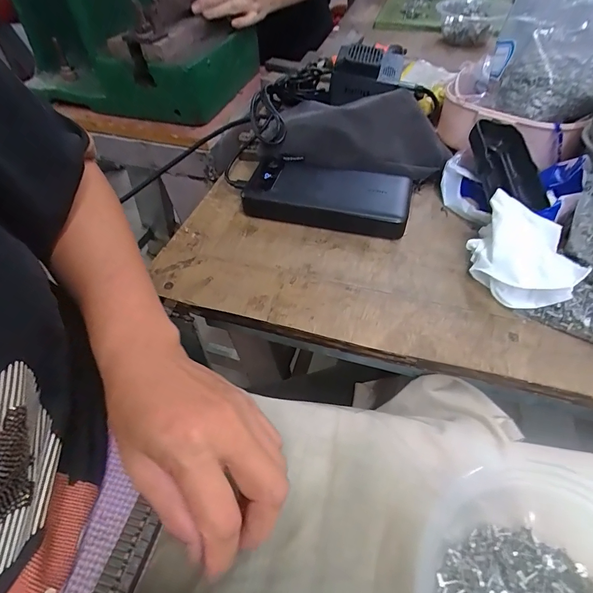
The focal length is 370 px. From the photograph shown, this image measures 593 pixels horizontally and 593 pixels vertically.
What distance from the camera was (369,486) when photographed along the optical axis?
23.4 centimetres

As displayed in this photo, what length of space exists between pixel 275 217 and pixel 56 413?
238mm

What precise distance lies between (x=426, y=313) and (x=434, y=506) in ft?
0.43

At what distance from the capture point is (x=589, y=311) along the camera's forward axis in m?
0.26

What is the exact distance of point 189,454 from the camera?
0.555 ft

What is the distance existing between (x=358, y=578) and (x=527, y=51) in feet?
1.49

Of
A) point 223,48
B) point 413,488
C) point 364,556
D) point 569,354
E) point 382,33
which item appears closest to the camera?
point 364,556

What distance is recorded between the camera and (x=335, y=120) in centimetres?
38.4

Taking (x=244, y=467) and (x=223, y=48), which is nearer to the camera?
(x=244, y=467)

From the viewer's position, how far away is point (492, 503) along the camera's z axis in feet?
0.74

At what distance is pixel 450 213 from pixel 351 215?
10.5 centimetres

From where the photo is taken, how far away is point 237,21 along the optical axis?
0.63 metres

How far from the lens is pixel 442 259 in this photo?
0.32 m

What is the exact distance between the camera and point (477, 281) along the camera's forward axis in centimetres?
30.7

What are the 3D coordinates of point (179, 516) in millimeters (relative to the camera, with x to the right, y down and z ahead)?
(-59, 112, 190)

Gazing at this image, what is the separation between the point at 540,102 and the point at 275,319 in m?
0.33

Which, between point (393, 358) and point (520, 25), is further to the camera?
point (520, 25)

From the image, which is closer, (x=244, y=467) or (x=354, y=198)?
(x=244, y=467)

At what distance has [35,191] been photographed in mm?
226

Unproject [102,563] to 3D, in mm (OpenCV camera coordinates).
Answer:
(-111, 153, 214)

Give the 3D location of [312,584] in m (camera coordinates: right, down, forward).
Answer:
(0.009, 0.156, 0.202)

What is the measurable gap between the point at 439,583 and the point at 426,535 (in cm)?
2.2

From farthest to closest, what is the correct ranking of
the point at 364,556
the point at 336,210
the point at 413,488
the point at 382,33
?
the point at 382,33, the point at 336,210, the point at 413,488, the point at 364,556
